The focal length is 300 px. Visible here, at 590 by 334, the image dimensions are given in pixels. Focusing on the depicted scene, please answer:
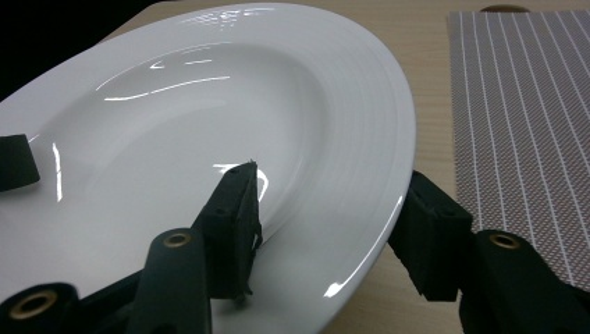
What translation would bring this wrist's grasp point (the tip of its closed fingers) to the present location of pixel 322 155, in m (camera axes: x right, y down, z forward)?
(0.000, -0.010, -0.016)

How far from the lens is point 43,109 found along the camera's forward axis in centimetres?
16.5

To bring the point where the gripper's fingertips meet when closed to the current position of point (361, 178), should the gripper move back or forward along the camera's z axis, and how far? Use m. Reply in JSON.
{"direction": "back", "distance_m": 0.026}

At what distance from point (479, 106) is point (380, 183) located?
0.209m

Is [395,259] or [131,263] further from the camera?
[395,259]

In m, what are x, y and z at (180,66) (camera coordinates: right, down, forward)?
(-0.068, -0.060, 0.181)

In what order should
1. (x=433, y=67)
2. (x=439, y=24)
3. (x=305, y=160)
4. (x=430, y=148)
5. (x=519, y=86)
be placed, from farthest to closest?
(x=439, y=24) > (x=433, y=67) > (x=519, y=86) > (x=430, y=148) > (x=305, y=160)

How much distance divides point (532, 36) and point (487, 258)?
1.089ft

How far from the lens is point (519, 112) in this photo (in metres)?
0.231

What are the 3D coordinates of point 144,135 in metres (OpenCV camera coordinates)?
(-0.085, -0.018, 0.170)

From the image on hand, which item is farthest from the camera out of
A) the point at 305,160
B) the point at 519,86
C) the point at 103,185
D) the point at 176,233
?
the point at 519,86

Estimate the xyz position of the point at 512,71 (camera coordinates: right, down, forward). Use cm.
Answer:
(19.1, -8.3, 26.3)

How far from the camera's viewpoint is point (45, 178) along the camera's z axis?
0.476ft

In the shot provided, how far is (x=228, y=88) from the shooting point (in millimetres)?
172

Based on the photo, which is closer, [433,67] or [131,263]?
[131,263]

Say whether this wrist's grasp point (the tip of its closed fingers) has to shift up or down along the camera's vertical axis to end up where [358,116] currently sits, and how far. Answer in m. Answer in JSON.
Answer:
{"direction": "up", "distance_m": 0.023}

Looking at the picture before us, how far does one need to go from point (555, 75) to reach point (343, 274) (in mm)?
292

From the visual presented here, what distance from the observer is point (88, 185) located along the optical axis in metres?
0.151

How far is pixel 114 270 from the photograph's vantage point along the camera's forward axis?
0.114 meters

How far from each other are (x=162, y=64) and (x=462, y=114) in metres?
0.222

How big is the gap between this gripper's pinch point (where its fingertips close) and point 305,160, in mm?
10

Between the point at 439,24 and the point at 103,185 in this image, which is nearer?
the point at 103,185

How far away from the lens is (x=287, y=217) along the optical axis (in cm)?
8.8

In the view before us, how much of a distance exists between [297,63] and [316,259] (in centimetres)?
10.0

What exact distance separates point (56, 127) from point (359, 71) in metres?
0.162

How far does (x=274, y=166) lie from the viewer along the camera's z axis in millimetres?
128

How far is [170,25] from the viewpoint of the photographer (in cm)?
19.3
